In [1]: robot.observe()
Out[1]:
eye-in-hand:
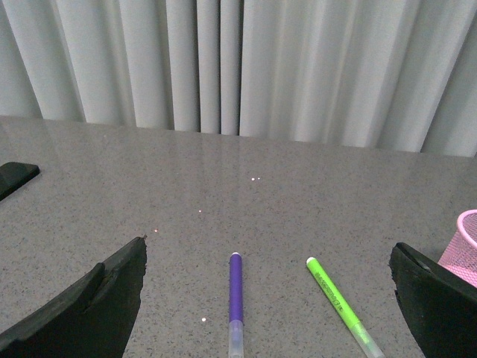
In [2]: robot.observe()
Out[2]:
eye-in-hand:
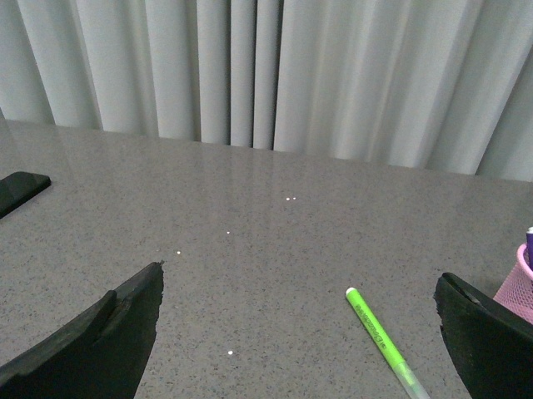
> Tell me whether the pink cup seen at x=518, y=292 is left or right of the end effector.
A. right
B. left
A.
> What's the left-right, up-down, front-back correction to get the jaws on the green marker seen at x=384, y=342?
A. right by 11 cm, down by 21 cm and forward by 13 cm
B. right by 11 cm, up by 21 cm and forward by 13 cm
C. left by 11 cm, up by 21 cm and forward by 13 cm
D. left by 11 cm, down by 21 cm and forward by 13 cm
A.
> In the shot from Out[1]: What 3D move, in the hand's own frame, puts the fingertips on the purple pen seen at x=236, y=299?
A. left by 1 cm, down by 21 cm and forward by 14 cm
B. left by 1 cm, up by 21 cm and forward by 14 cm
A.
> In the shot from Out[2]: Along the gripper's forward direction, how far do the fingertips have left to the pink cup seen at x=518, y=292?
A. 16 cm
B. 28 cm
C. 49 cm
A.
